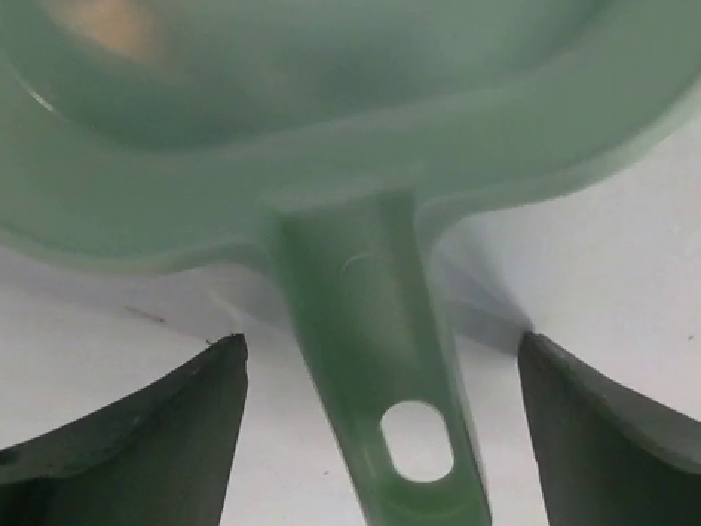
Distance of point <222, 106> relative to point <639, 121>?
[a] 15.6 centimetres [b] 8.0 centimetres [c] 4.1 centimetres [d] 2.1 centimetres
[b]
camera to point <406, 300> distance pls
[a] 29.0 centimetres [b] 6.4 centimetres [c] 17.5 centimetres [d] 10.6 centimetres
[d]
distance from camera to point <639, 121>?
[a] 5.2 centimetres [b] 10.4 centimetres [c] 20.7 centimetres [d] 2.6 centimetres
[b]
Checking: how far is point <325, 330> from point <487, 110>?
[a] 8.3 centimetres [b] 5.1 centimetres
[b]
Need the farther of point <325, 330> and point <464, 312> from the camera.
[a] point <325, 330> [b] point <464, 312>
[b]
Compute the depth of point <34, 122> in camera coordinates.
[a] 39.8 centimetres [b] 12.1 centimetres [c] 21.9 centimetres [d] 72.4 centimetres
[b]
